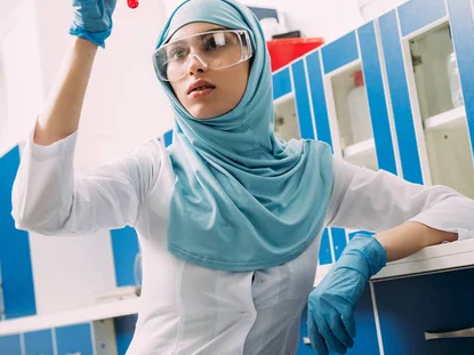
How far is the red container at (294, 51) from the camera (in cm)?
275.6
